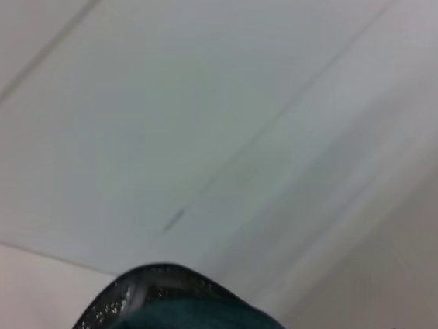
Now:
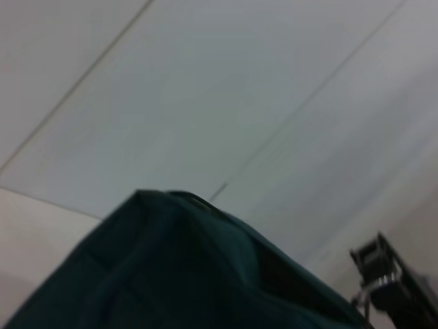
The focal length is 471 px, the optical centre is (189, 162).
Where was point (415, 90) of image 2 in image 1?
[378, 119]
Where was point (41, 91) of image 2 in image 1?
out of view
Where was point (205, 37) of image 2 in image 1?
[169, 48]
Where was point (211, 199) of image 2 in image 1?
[165, 229]
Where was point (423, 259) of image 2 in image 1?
[374, 288]
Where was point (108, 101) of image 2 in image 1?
[49, 115]
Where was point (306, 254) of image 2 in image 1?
[261, 284]
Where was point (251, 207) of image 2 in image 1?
[208, 236]
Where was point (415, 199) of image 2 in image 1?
[368, 227]
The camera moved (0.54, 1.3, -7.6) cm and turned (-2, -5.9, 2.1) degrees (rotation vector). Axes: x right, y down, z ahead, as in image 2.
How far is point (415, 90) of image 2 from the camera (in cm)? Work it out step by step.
Same point in image 1: (378, 119)
Lens distortion: small
Without the rotation = (378, 119) rotated by (2, 5.9, -2.1) degrees = (436, 92)
Shift in x = 436 - 415 = 21 px
Pixels from centre = 436 - 189 = 247 px
Depth = (focal length * move right - pixels from centre * move ahead) / shift = (471 * 0.54 - 247 * (-7.6)) / 21 = (254.34 - (-1877.2)) / 21 = 2131.54 / 21 = 101.5 cm
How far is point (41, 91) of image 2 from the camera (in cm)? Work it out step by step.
Same point in image 1: out of view, so can't triangulate
Depth by eye ~ 46.6 cm
